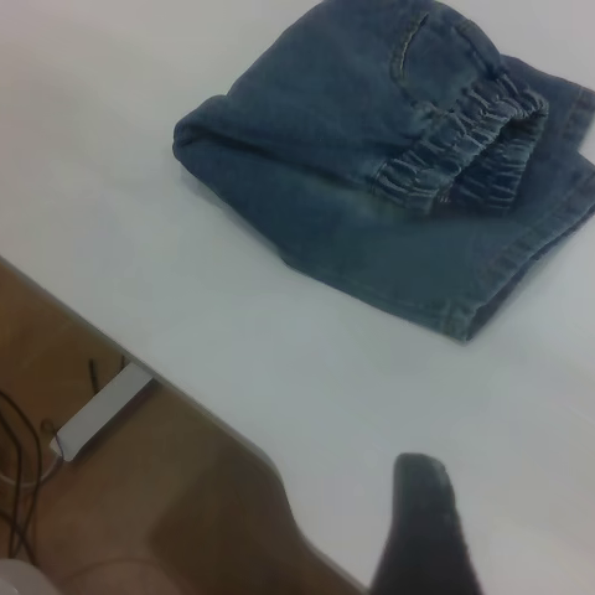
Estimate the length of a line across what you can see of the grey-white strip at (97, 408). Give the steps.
Actual size ≈ 6.1 cm
Edges: (89, 400), (111, 423)
Apparent size = √((111 − 89)² + (423 − 400)²) = 32 px
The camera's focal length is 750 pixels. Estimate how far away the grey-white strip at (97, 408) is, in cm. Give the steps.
Distance from the camera = focal length × actual size ÷ apparent size = 750 × 6.1 ÷ 32 = 143.0 cm
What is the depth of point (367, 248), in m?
0.519
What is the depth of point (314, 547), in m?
0.426
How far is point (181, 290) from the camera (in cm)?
53.0
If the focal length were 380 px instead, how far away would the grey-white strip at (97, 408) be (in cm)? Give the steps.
Distance from the camera = focal length × actual size ÷ apparent size = 380 × 6.1 ÷ 32 = 72.4 cm
